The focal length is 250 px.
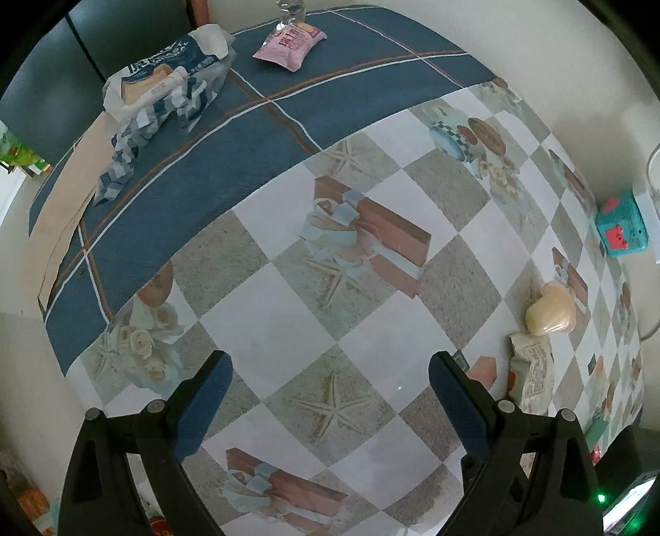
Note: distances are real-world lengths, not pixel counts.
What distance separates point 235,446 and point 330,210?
173mm

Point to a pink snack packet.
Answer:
[289, 43]

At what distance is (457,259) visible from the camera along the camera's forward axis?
0.169 m

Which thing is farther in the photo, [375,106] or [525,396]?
[375,106]

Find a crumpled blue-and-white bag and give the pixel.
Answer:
(165,91)

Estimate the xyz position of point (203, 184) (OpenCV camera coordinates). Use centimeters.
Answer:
(-9.3, -7.3, 16.1)

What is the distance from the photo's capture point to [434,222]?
171 mm

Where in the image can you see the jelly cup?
[551, 309]

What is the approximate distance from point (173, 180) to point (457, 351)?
24.9cm

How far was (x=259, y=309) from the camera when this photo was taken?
0.152m

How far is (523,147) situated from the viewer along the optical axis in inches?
7.95

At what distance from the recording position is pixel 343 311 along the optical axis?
0.156 m

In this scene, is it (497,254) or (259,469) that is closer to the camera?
(259,469)

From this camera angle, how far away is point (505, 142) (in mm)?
198

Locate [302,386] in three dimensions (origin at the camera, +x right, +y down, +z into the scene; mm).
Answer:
(-16, 63, 147)

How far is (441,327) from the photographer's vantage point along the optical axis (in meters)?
0.160

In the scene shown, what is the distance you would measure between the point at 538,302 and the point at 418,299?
0.368ft

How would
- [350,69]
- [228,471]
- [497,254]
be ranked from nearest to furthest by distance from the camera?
[228,471]
[497,254]
[350,69]

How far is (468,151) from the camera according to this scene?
0.188 m

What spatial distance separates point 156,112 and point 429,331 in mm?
246
